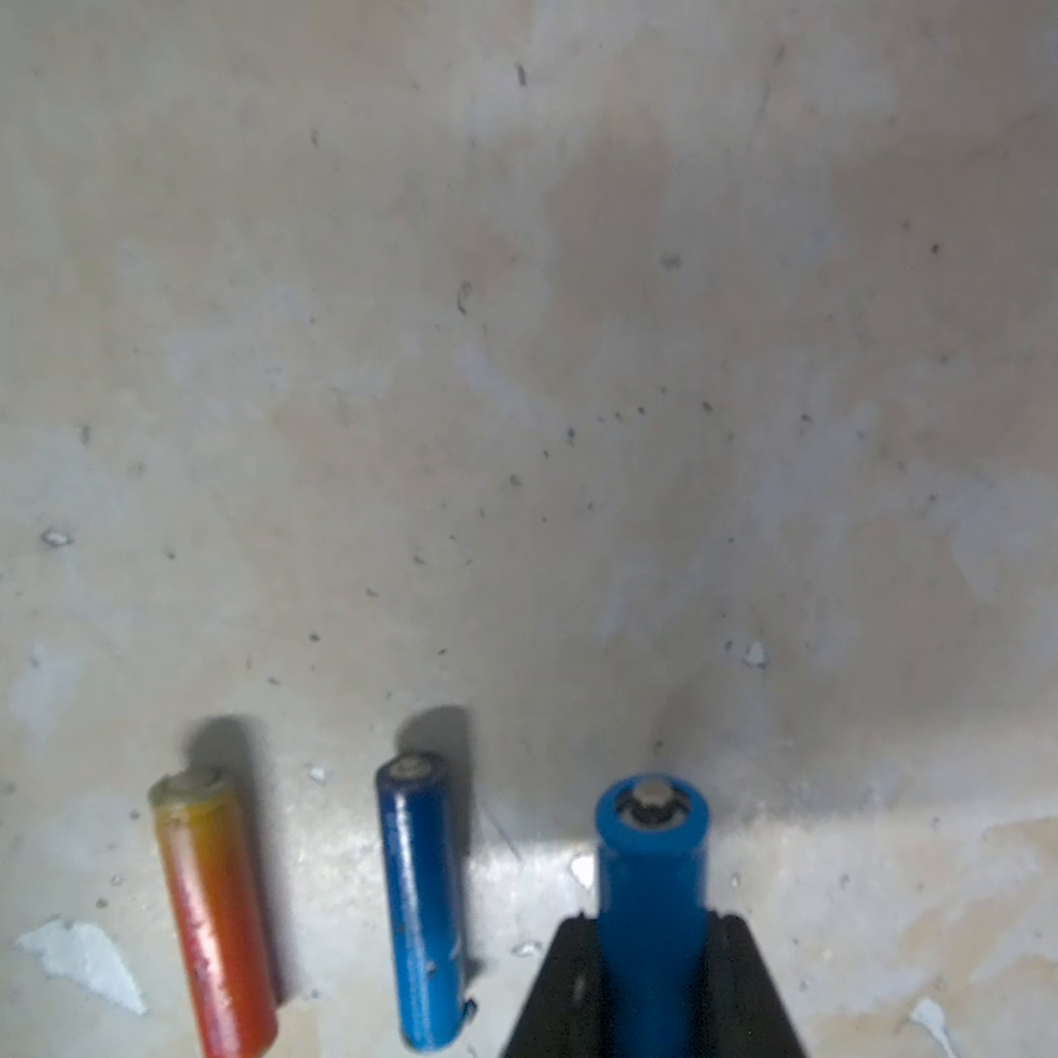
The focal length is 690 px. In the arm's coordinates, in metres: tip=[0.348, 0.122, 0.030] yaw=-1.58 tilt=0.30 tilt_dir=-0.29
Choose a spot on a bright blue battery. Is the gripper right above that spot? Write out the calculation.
Bright blue battery: pixel (651, 855)
Going straight down, the gripper lands at: (623, 960)
Offset right in the image ≈ 0.002 m
Offset up in the image ≈ 0.025 m
Image right, in the arm's axes = (cos(yaw), sin(yaw)) = (cos(-1.58), sin(-1.58)) = (-0.009, -1.000)
Image up, in the arm's axes = (-sin(yaw), cos(yaw)) = (1.000, -0.009)
Move = offset right · image right + offset up · image up = 0.002 · (-0.009, -1.000) + 0.025 · (1.000, -0.009) = (0.025, -0.002) m
Goal = tip + move = (0.348, 0.122) + (0.025, -0.002) = (0.373, 0.120) m
Distance to move = √(0.025² + (-0.002)²) = 0.025 m
Lined up (within 0.02 m)? 0.025 ≥ 0.02, so no
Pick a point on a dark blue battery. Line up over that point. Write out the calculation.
Dark blue battery: pixel (422, 899)
Going straight down, the gripper lands at: (623, 960)
Offset right in the image ≈ -0.028 m
Offset up in the image ≈ 0.006 m
Image right, in the arm's axes = (cos(yaw), sin(yaw)) = (cos(-1.58), sin(-1.58)) = (-0.009, -1.000)
Image up, in the arm's axes = (-sin(yaw), cos(yaw)) = (1.000, -0.009)
Move = offset right · image right + offset up · image up = -0.028 · (-0.009, -1.000) + 0.006 · (1.000, -0.009) = (0.006, 0.028) m
Goal = tip + move = (0.348, 0.122) + (0.006, 0.028) = (0.354, 0.150) m
Distance to move = √(0.006² + 0.028²) = 0.029 m
Already lined up (within 0.02 m)? 0.029 ≥ 0.02, so no
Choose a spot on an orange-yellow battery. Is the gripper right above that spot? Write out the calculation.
Orange-yellow battery: pixel (215, 916)
Going straight down, the gripper lands at: (623, 960)
Offset right in the image ≈ -0.057 m
Offset up in the image ≈ 0.004 m
Image right, in the arm's axes = (cos(yaw), sin(yaw)) = (cos(-1.58), sin(-1.58)) = (-0.009, -1.000)
Image up, in the arm's axes = (-sin(yaw), cos(yaw)) = (1.000, -0.009)
Move = offset right · image right + offset up · image up = -0.057 · (-0.009, -1.000) + 0.004 · (1.000, -0.009) = (0.005, 0.057) m
Goal = tip + move = (0.348, 0.122) + (0.005, 0.057) = (0.353, 0.179) m
Distance to move = √(0.005² + 0.057²) = 0.057 m
Lined up (within 0.02 m)? 0.057 ≥ 0.02, so no
